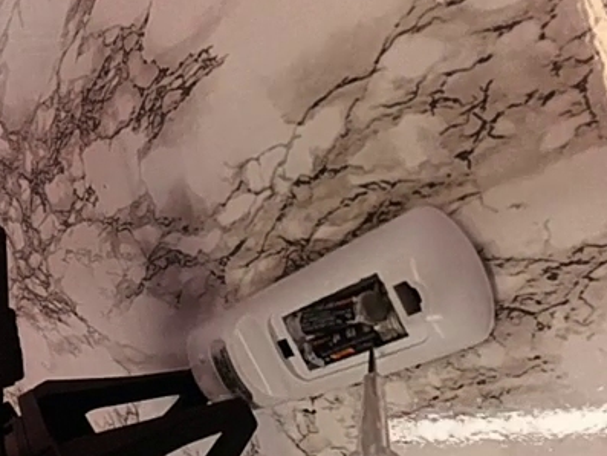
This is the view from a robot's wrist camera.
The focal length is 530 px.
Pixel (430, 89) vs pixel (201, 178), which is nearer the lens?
pixel (430, 89)
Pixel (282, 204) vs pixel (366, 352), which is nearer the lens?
pixel (366, 352)
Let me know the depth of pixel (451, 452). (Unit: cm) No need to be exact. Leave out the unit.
17
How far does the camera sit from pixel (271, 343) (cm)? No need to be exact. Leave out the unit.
19
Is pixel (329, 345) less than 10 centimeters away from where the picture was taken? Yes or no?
no
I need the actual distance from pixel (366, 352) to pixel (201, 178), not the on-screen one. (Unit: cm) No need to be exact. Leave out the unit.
11
